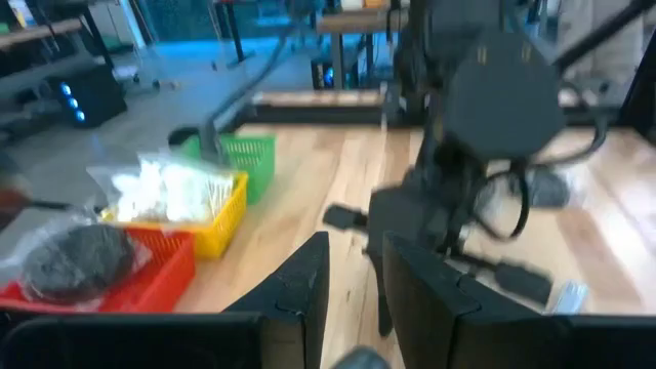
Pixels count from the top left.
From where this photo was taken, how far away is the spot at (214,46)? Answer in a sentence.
Along the camera's viewing axis, the spot at (214,46) is 16 ft out.
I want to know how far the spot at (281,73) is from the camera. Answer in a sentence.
In camera coordinates, the spot at (281,73) has a depth of 12 ft.
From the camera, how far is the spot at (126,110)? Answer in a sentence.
Relative to the camera, the spot at (126,110) sits at a depth of 11 ft.
